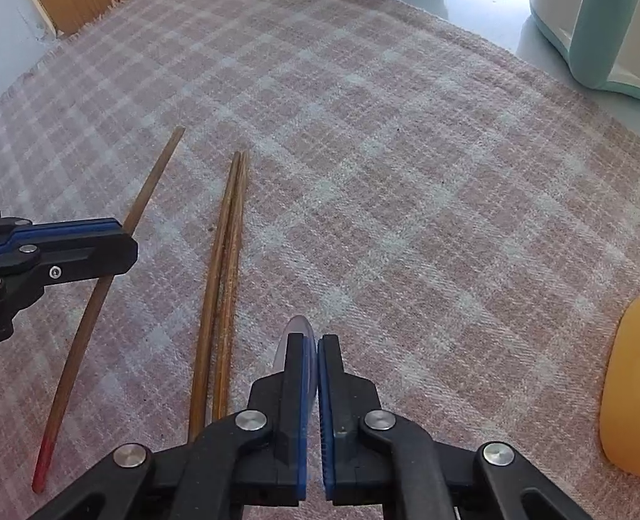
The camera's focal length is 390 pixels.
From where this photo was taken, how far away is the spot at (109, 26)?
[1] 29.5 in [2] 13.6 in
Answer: 2
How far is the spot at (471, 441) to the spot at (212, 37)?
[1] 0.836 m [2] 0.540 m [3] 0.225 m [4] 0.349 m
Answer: 4
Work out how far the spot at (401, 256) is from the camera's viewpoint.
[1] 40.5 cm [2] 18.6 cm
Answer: 2
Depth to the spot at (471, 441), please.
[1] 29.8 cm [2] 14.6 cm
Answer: 2
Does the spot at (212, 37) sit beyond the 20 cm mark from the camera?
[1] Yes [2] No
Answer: 1
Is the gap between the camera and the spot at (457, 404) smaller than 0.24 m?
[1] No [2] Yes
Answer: 2
